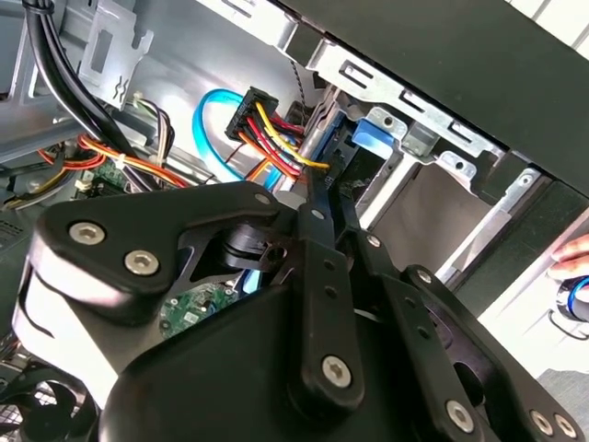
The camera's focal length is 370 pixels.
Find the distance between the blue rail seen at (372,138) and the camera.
14.5 cm
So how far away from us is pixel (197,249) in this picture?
9.6 cm
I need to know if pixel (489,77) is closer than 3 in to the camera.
no
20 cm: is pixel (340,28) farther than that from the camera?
no
